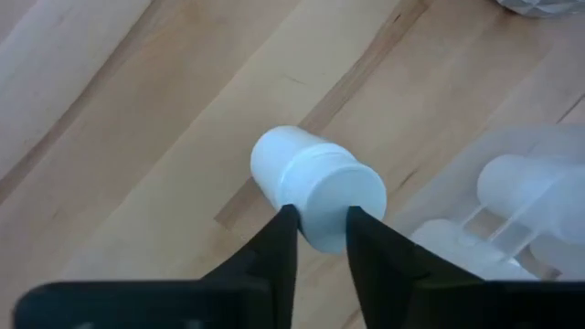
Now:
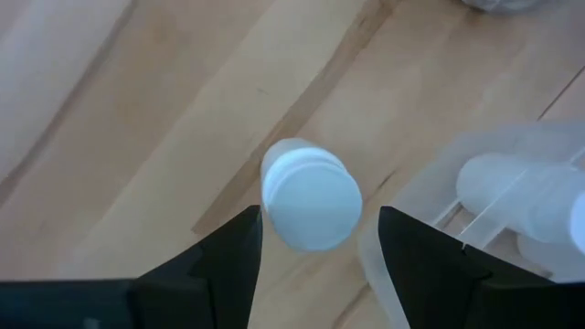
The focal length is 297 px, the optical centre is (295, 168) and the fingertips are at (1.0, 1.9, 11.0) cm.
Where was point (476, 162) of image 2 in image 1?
[497, 164]
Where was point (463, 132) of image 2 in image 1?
[485, 134]
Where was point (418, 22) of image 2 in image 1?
[451, 21]
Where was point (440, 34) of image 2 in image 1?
[471, 34]
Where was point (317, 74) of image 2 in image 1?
[350, 68]
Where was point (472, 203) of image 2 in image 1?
[495, 205]
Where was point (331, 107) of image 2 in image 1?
[359, 103]
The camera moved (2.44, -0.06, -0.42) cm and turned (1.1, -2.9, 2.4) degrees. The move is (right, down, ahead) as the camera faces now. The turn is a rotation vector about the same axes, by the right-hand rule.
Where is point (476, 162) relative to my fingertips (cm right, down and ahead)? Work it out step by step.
Same point in image 1: (497, 164)
Lens distortion: small
Without the rotation = (497, 164) rotated by (-1.1, 2.9, -2.4) degrees = (519, 161)
Parallax in x = 519 − 476 = 43 px
Pixels from centre = 519 − 295 = 224 px
Depth = (focal length × move right − pixels from centre × move ahead) ÷ parallax = (297 × 2.44 − 224 × (-0.42)) ÷ 43 = (724.68 − (-94.08)) ÷ 43 = 818.76 ÷ 43 = 19.0 cm
Right of the camera = (x − centre x) × depth ÷ focal length = (476 − 295) × 19.0 ÷ 297 = 11.6 cm
Down from the camera = (y − centre y) × depth ÷ focal length = (162 − 168) × 19.0 ÷ 297 = -0.4 cm
Offset = (right, down, depth) − fingertips = (11.6, -0.4, 19.0) − (1.0, 1.9, 11.0) = (10.6, -2.3, 8.0) cm
Would closing now pinch that exact spot? no
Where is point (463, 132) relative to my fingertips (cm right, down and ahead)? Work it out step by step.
Same point in image 1: (485, 134)
Lens distortion: small
Without the rotation = (485, 134) rotated by (-1.1, 2.9, -2.4) degrees = (505, 130)
Parallax in x = 505 − 463 = 42 px
Pixels from centre = 505 − 295 = 210 px
Depth = (focal length × move right − pixels from centre × move ahead) ÷ parallax = (297 × 2.44 − 210 × (-0.42)) ÷ 42 = (724.68 − (-88.2)) ÷ 42 = 812.88 ÷ 42 = 19.4 cm
Right of the camera = (x − centre x) × depth ÷ focal length = (463 − 295) × 19.4 ÷ 297 = 11.0 cm
Down from the camera = (y − centre y) × depth ÷ focal length = (132 − 168) × 19.4 ÷ 297 = -2.4 cm
Offset = (right, down, depth) − fingertips = (11.0, -2.4, 19.4) − (1.0, 1.9, 11.0) = (10.0, -4.3, 8.4) cm
Would closing now pinch that exact spot? no
